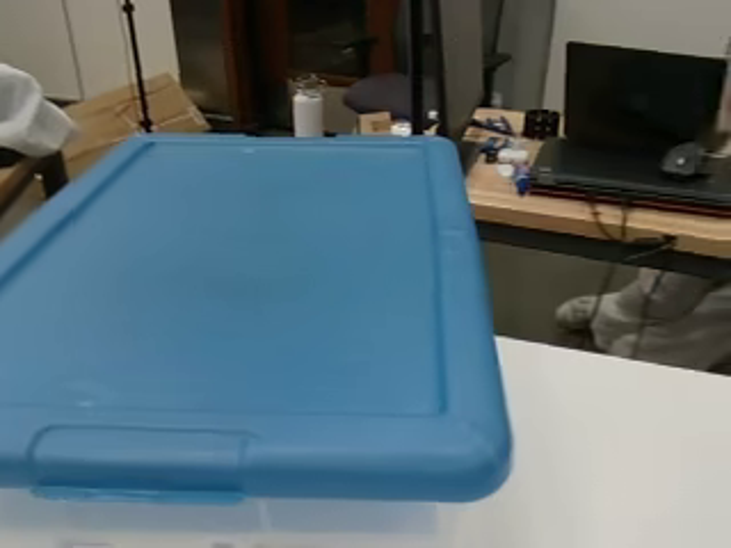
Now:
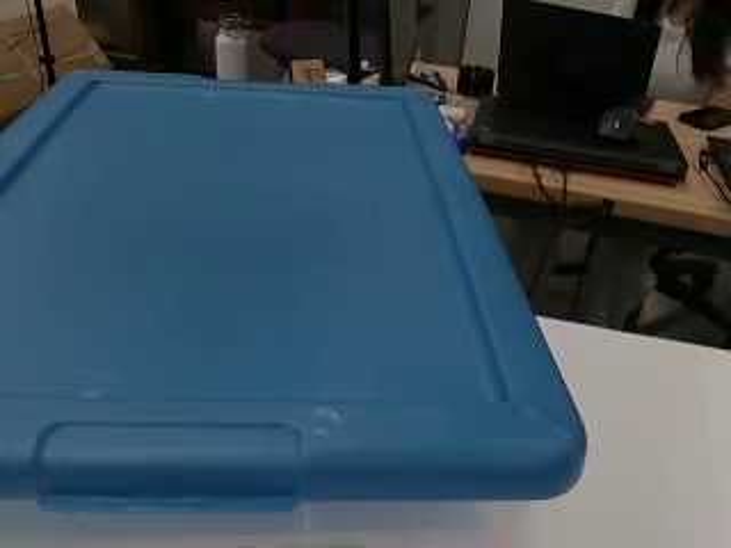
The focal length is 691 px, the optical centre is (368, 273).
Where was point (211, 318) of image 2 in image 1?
[204, 344]
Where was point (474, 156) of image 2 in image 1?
[532, 196]
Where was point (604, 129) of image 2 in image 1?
[668, 165]
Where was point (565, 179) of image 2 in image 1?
[624, 216]
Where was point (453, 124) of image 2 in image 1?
[514, 167]
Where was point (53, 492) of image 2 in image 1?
[43, 482]
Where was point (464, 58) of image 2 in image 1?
[545, 102]
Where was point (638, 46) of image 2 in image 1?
[701, 82]
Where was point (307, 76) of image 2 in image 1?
[373, 128]
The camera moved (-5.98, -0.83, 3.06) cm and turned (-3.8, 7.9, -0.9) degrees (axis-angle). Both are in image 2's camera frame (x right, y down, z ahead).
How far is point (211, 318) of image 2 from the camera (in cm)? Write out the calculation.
Same point in image 1: (204, 344)
Lens distortion: small
Without the rotation = (204, 344) rotated by (3.8, -7.9, 0.9) degrees = (99, 297)
Parallax in x = 99 - 211 = -112 px
Pixels from centre = 99 - 368 = -269 px
Depth = (focal length × move right - pixels from centre × move ahead) / parallax = (691 × (-5.98) - (-269) × 3.06) / (-112) = (-4132.18 - (-823.14)) / (-112) = -3309.04 / (-112) = 29.5 cm
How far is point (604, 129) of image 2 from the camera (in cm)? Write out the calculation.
Same point in image 1: (668, 165)
Lens distortion: small
Without the rotation = (668, 165) rotated by (3.8, -7.9, 0.9) degrees = (565, 128)
Parallax in x = 565 - 604 = -39 px
Pixels from centre = 565 - 368 = 197 px
Depth = (focal length × move right - pixels from centre × move ahead) / parallax = (691 × (-5.98) - 197 × 3.06) / (-39) = (-4132.18 - 602.82) / (-39) = -4735 / (-39) = 121.4 cm
